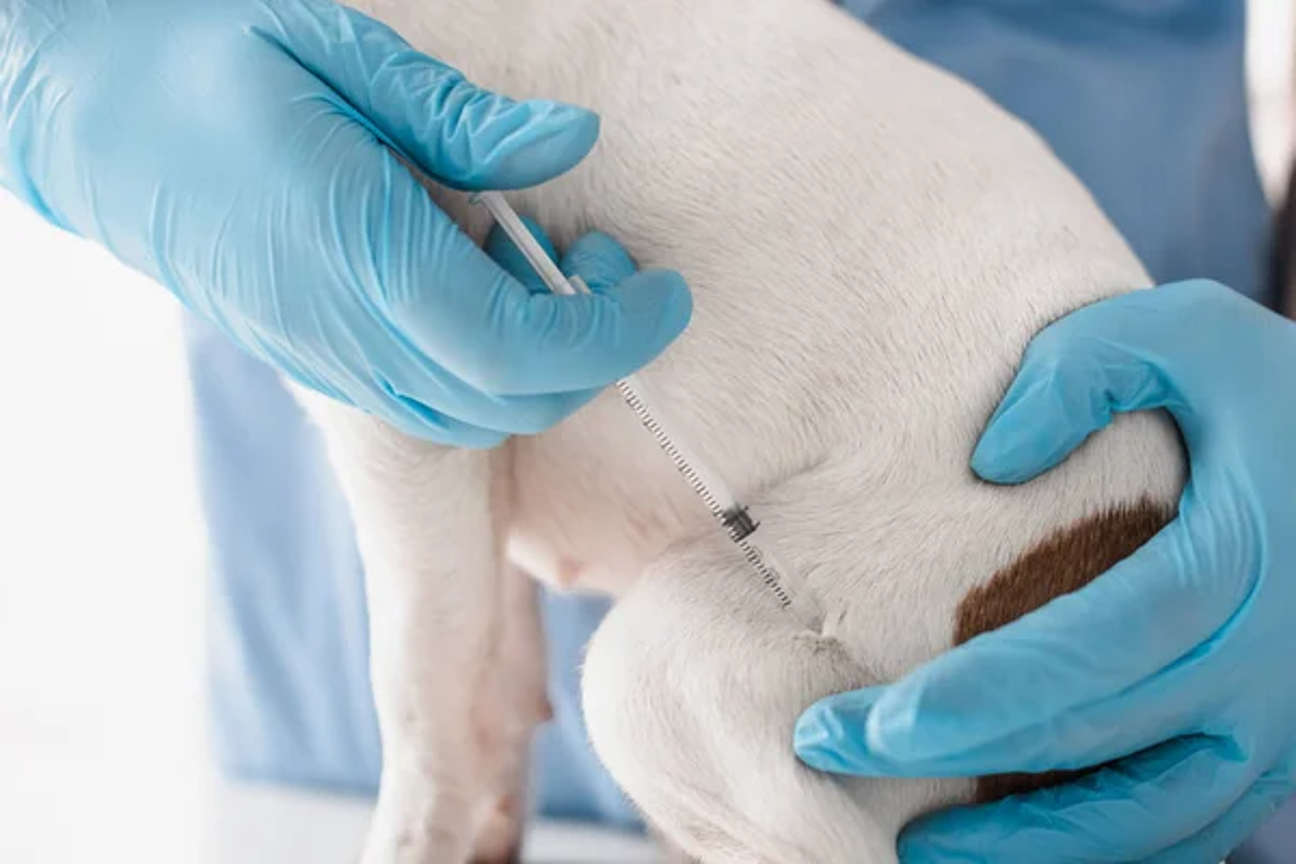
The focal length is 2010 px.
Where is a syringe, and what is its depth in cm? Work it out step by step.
Location: (653, 413)
Endpoints: (489, 193), (791, 603)
Size in the image = √((791 - 489)² + (603 - 193)²) = 509 px
Real size ≈ 10.4 cm
Depth = focal length × real size / size in the image = 2010 × 10.4 / 509 = 41.1 cm
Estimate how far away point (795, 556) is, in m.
0.402
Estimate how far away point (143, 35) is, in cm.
39.6
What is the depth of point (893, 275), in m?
0.410
